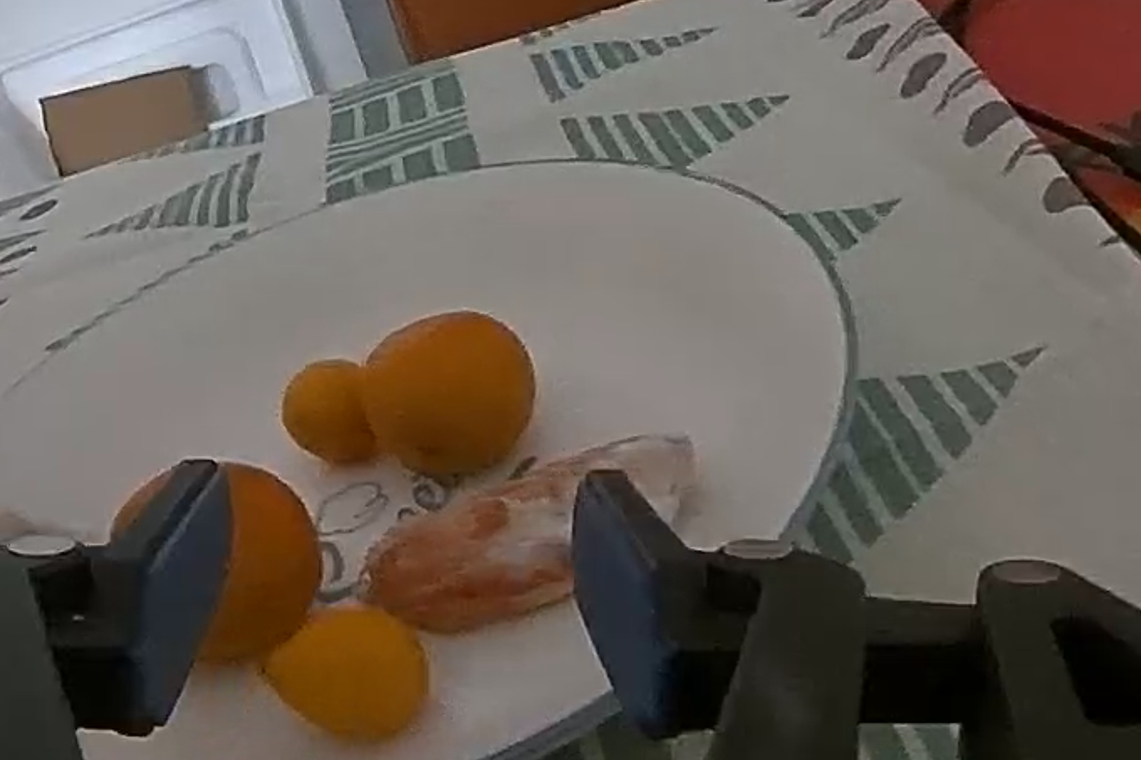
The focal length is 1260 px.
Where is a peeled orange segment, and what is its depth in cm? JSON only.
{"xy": [504, 537], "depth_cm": 22.8}
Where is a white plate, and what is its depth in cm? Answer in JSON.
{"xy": [697, 260], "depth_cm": 27.8}
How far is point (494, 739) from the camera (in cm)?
17.1
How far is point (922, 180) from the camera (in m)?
0.320
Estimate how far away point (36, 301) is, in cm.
45.5
